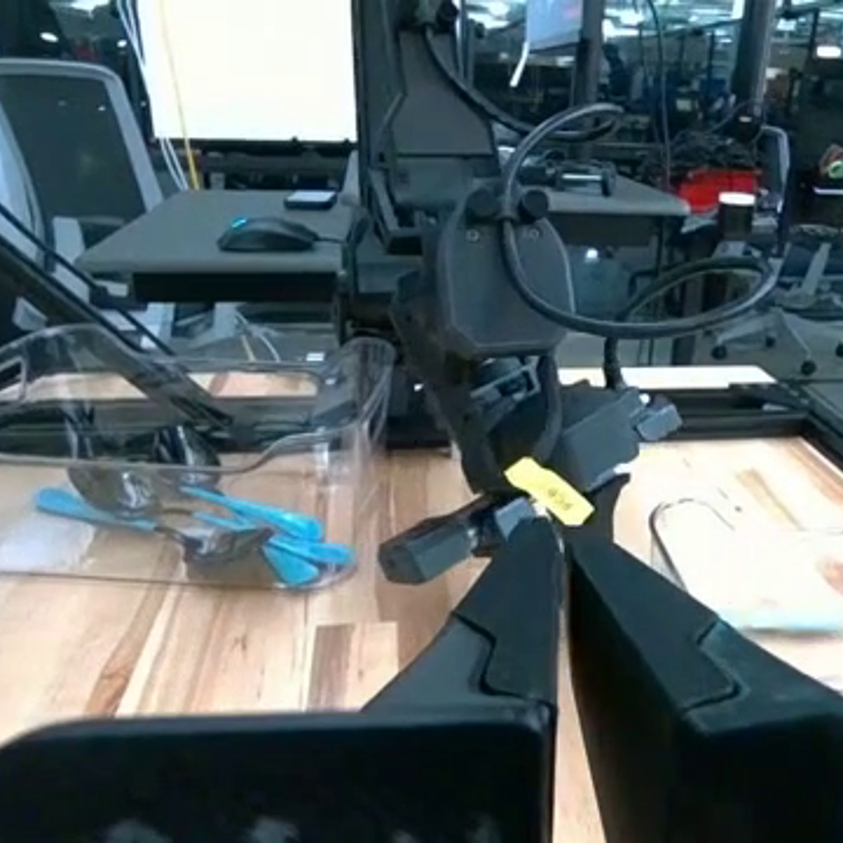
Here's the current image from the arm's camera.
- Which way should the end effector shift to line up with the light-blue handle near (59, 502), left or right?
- left
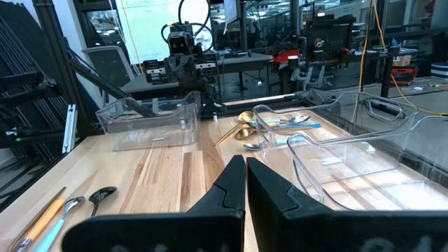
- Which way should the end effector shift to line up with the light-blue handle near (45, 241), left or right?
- left
